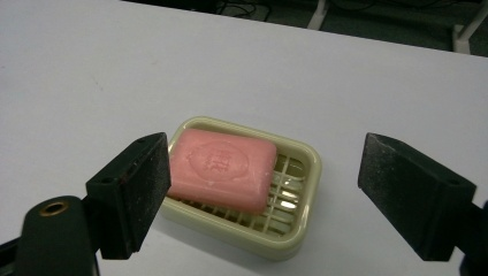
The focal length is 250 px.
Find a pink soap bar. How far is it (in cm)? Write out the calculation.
Position in the image: (222, 169)
Endpoints: (213, 204), (228, 133)
Size in the image = sqrt((228 - 213)^2 + (204 - 133)^2) = 73 px
Actual size: about 5.3 cm
Distance from the camera = focal length * actual size / size in the image = 250 * 5.3 / 73 = 18.2 cm
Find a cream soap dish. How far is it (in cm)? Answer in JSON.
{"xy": [299, 230], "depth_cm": 16.1}
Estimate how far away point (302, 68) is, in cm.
29.3
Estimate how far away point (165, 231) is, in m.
0.20
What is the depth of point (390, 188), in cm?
8.3
